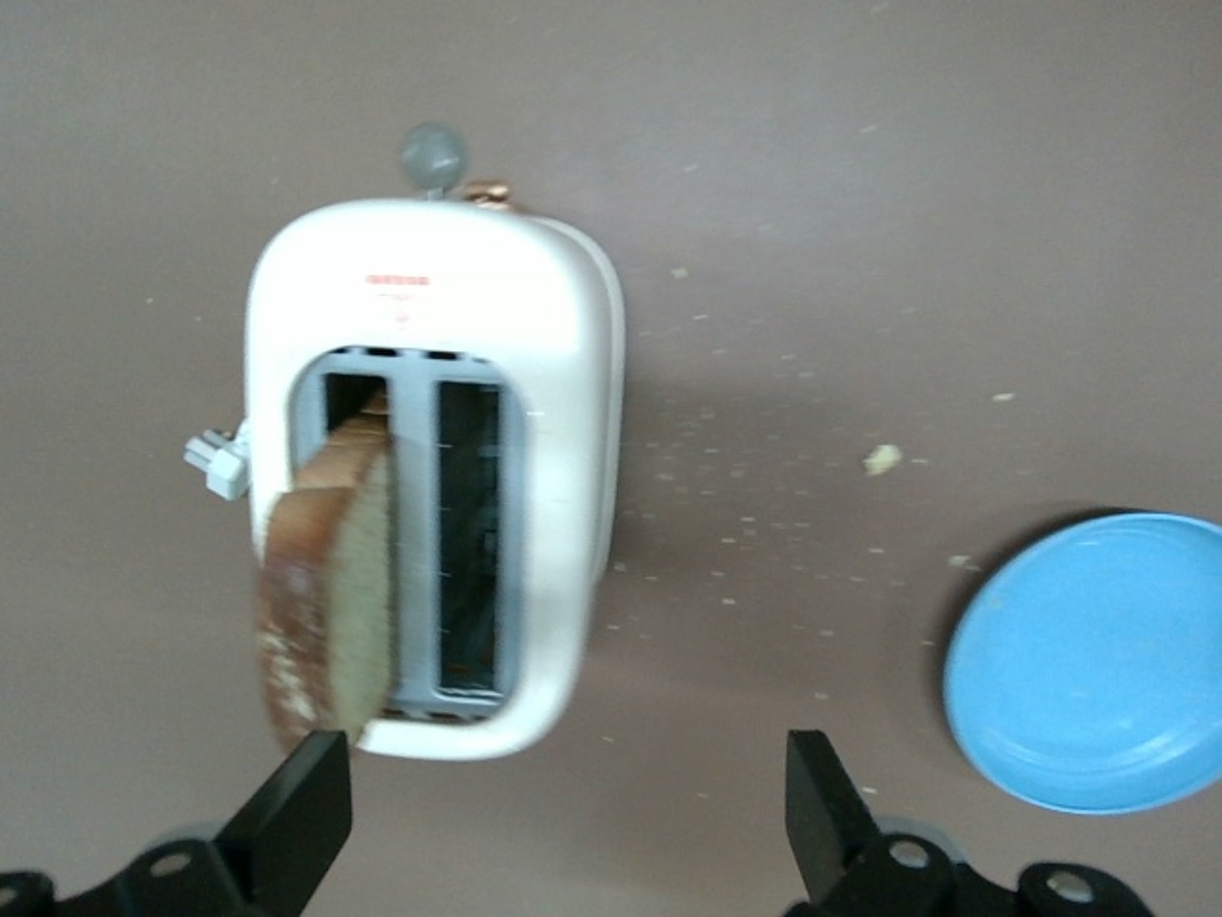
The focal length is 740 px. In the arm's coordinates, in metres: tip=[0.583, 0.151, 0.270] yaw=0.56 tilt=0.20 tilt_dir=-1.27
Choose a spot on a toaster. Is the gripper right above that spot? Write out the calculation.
Toaster: pixel (472, 316)
Where the gripper would land: (623, 442)
Error right in the picture ≈ -0.045 m
Error up in the picture ≈ 0.085 m
Picture right, in the arm's axes = (cos(yaw), sin(yaw)) = (cos(0.56), sin(0.56)) = (0.847, 0.531)
Picture up, in the arm's axes = (-sin(yaw), cos(yaw)) = (-0.531, 0.847)
Move = error right × picture right + error up × picture up = -0.045 × (0.847, 0.531) + 0.085 × (-0.531, 0.847) = (-0.083, 0.048) m
Target = tip + move = (0.583, 0.151) + (-0.083, 0.048) = (0.500, 0.199) m
Distance to move = √((-0.083)² + 0.048²) = 0.096 m
Lined up (within 0.02 m)? 0.096 ≥ 0.02, so no
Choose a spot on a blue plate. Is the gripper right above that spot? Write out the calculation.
Blue plate: pixel (1083, 663)
Where the gripper would land: (623, 442)
Error right in the picture ≈ 0.281 m
Error up in the picture ≈ -0.143 m
Picture right, in the arm's axes = (cos(yaw), sin(yaw)) = (cos(0.56), sin(0.56)) = (0.847, 0.531)
Picture up, in the arm's axes = (-sin(yaw), cos(yaw)) = (-0.531, 0.847)
Move = error right × picture right + error up × picture up = 0.281 × (0.847, 0.531) + (-0.143) × (-0.531, 0.847) = (0.314, 0.028) m
Target = tip + move = (0.583, 0.151) + (0.314, 0.028) = (0.897, 0.179) m
Distance to move = √(0.314² + 0.028²) = 0.315 m
Lined up (within 0.02 m)? 0.315 ≥ 0.02, so no
